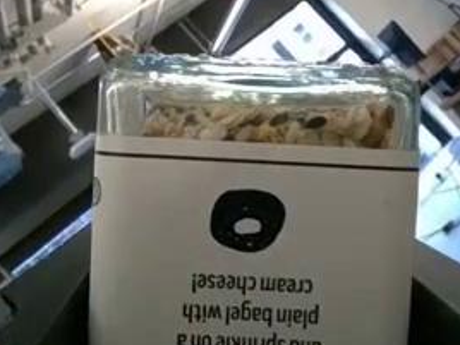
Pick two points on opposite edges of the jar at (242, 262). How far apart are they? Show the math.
Actual span ≈ 4.1 cm
Edge pixels: (92, 258), (411, 267)
Span in the image = √((411 − 92)² + (267 − 258)²) = 319 px
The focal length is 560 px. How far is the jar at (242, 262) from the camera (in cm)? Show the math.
Depth = focal length × actual span ÷ span in the image = 560 × 4.1 ÷ 319 = 7.2 cm
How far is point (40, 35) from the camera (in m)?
3.85
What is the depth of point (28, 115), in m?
4.82
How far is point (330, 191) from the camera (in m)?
0.07
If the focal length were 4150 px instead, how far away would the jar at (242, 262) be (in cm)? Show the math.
Depth = focal length × actual span ÷ span in the image = 4150 × 4.1 ÷ 319 = 53.3 cm
